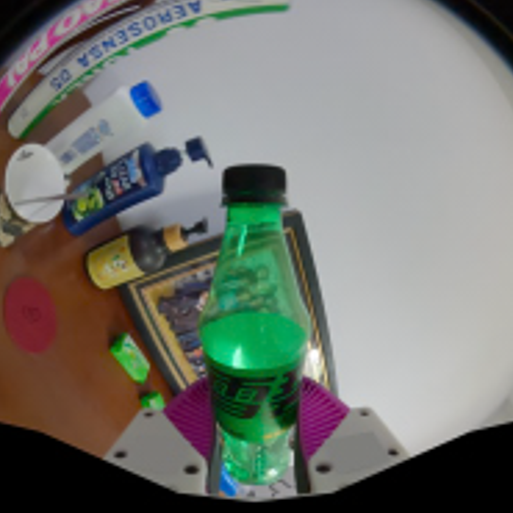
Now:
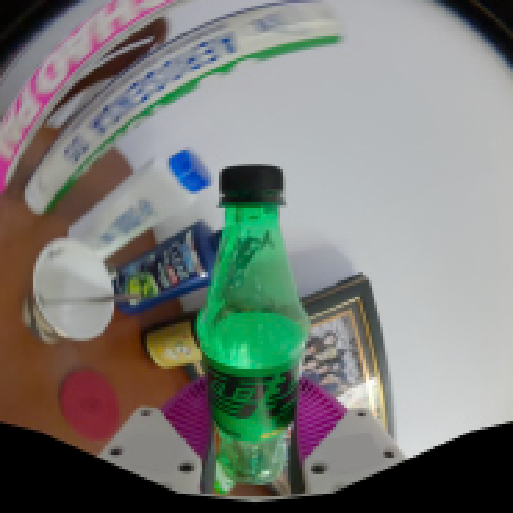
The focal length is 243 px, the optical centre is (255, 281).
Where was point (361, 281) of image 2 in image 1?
[294, 215]
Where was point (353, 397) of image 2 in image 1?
hidden
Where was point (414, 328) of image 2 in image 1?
[351, 272]
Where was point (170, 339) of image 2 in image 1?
[109, 254]
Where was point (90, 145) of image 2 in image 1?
[73, 76]
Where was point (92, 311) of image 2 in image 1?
[44, 208]
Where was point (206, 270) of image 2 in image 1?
[147, 181]
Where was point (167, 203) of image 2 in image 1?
[123, 124]
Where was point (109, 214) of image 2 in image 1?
[73, 135]
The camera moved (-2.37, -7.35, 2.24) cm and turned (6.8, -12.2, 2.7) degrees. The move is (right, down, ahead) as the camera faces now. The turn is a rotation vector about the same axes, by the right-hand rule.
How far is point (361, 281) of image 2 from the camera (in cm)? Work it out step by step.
Match in image 1: (294, 215)
Lens distortion: too large to triangulate
Estimated depth ≈ 36.1 cm
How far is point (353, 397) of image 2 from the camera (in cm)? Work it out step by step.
Match in image 1: hidden, so can't triangulate
Estimated depth ≈ 42.0 cm
